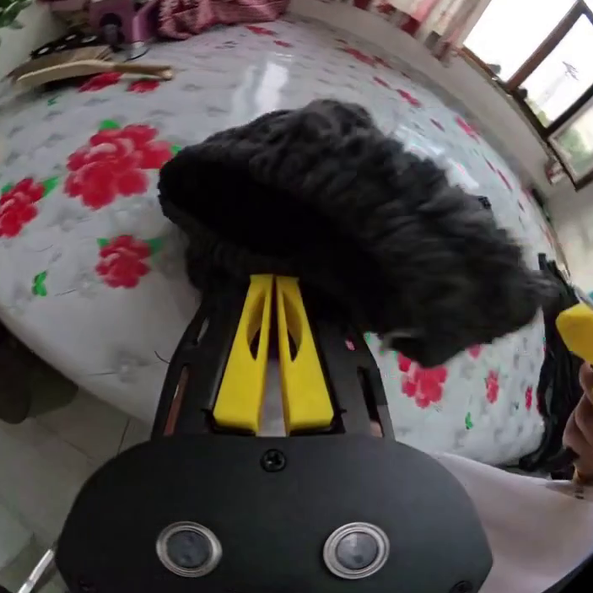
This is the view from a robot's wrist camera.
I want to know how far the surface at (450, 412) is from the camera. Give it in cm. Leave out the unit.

43.2

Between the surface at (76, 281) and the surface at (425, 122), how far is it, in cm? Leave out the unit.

134.0

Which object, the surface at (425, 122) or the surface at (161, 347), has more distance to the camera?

surface at (425, 122)

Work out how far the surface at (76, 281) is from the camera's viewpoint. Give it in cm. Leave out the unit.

24.6

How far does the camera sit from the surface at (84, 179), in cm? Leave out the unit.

28.2

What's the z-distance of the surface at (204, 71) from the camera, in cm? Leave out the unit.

45.7

